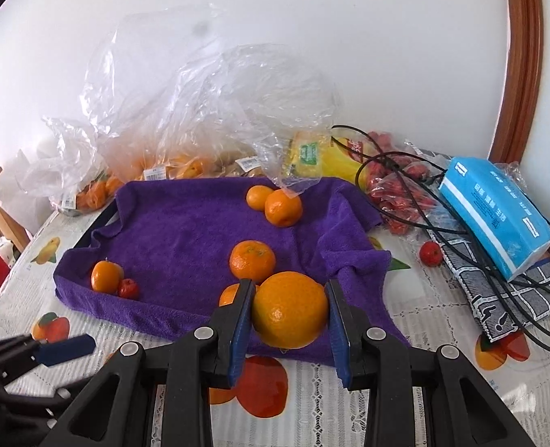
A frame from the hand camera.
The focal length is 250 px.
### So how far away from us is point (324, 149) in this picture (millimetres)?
328

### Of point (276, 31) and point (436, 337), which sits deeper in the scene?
point (276, 31)

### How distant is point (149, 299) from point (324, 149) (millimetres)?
284

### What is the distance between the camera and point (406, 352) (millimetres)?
64

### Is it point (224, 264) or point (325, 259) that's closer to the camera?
point (325, 259)

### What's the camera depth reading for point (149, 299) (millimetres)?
227

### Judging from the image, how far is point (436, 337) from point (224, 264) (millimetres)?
219

